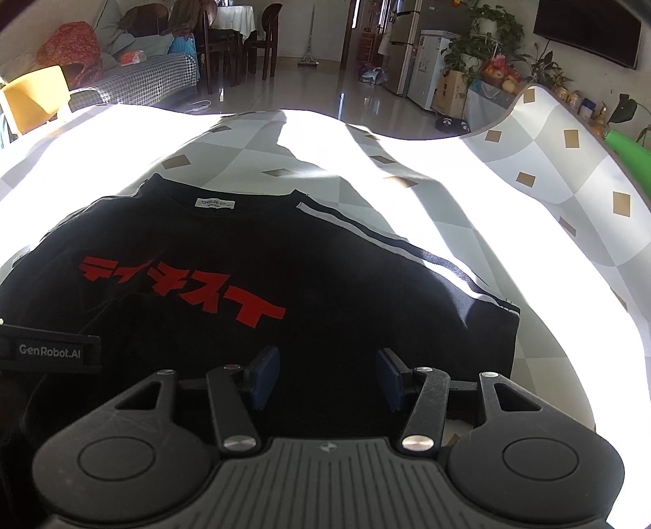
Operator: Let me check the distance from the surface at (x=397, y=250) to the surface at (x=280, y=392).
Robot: 0.171 metres
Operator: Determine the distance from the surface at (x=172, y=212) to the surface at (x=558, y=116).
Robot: 0.757 metres
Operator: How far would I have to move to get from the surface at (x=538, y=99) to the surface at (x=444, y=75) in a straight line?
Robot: 1.558 metres
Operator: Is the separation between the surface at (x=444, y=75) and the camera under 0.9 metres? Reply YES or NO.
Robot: NO
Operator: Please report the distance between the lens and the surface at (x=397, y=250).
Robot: 0.279 metres
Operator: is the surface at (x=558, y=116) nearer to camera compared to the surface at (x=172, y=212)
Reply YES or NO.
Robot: NO
